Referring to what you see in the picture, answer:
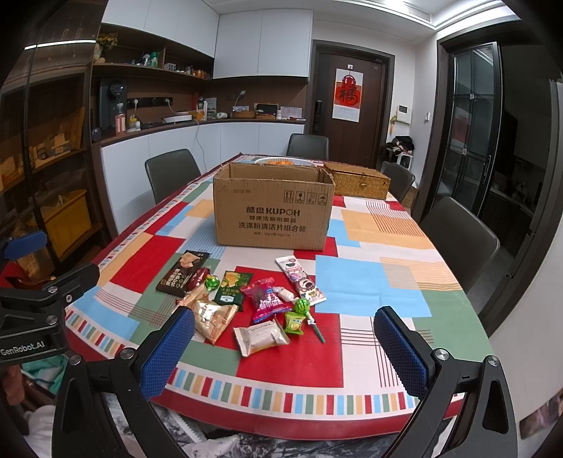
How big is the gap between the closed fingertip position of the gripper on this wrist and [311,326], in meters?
0.20

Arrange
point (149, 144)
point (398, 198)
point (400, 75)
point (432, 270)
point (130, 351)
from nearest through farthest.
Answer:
point (130, 351) → point (432, 270) → point (398, 198) → point (149, 144) → point (400, 75)

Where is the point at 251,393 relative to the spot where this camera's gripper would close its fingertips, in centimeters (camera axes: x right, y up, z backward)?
(-4.1, -14.2, -8.2)

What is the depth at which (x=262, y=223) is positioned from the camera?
0.43 meters

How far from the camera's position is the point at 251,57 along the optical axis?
5.256 feet

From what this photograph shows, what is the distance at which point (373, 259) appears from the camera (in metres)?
0.46

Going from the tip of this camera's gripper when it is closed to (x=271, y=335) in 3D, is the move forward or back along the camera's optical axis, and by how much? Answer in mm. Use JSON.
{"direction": "forward", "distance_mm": 133}

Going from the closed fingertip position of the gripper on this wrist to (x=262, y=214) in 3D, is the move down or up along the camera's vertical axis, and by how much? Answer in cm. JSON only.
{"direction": "up", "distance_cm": 9.2}

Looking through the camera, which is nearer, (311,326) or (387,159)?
(311,326)

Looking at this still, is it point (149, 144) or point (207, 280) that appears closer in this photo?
point (207, 280)

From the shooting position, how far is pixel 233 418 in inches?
7.14

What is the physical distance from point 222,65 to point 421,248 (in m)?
2.44

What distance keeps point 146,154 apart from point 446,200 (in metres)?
1.59

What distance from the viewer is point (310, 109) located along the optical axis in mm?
2138

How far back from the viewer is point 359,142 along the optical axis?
2.42m

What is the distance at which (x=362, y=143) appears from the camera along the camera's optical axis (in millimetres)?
2424

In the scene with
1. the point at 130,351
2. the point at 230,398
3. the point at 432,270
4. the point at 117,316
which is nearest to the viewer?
the point at 130,351

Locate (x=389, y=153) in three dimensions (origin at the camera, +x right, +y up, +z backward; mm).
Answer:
(1224, 1049, -2175)

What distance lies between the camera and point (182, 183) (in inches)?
42.47

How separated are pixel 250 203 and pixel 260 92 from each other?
2.34 metres

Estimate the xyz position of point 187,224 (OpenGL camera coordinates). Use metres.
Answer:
(-0.260, 0.050, -0.541)

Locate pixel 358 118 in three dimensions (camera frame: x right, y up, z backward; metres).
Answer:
(0.910, 1.538, -2.255)

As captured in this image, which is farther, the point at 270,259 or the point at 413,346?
the point at 270,259

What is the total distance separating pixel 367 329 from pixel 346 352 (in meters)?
0.06

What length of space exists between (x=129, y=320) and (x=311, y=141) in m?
1.99

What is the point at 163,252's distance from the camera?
0.43 meters

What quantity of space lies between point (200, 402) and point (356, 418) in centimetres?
18.5
